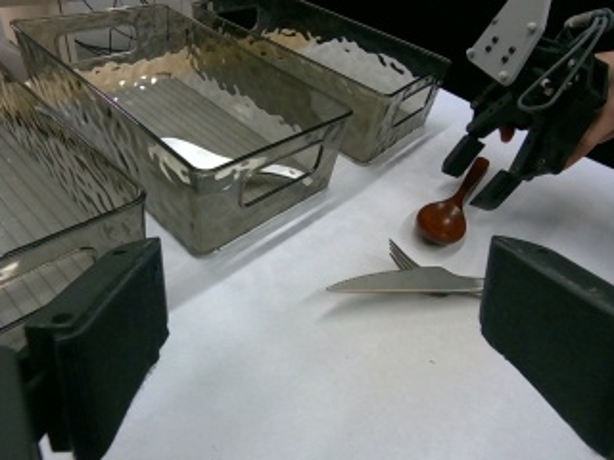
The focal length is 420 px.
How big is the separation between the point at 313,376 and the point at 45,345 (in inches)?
7.87

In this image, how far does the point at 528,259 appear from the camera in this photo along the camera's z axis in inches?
3.30

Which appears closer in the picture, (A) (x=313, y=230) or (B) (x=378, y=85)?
(A) (x=313, y=230)

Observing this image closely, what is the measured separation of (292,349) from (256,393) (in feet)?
0.12

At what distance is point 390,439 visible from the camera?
0.23 m

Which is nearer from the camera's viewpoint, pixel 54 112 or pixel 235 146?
pixel 54 112

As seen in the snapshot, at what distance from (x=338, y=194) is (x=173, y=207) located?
0.15 m

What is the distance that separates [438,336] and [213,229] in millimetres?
168

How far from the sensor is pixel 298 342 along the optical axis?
25.9 cm

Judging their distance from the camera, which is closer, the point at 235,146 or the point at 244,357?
the point at 244,357

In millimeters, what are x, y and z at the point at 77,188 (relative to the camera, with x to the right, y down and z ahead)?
(-162, -29, 288)

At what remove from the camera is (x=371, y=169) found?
41.6 cm

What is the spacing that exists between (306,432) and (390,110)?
0.28m

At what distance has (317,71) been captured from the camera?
406mm

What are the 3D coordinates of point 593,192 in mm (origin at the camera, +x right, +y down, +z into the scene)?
(317, -41, 469)

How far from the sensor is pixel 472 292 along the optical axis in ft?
1.05

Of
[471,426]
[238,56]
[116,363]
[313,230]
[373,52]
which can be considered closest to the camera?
[116,363]

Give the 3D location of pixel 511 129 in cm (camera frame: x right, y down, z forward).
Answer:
(19.2, -9.5, 39.8)

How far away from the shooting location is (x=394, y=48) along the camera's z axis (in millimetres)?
494

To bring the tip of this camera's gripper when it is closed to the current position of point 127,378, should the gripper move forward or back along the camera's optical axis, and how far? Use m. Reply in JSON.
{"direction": "back", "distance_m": 0.036}

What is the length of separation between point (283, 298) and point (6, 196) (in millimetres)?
216

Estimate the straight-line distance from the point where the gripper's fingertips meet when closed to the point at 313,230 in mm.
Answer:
222

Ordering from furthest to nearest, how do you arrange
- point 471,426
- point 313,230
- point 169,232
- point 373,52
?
point 373,52 > point 313,230 > point 169,232 > point 471,426

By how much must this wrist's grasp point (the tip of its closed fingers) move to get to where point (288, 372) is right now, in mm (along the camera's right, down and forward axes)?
(-16, 76, 129)

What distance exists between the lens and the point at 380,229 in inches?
13.96

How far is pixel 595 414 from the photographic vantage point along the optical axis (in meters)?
0.07

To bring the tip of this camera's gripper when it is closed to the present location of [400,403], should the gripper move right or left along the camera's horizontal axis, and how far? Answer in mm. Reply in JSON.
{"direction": "right", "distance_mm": 49}
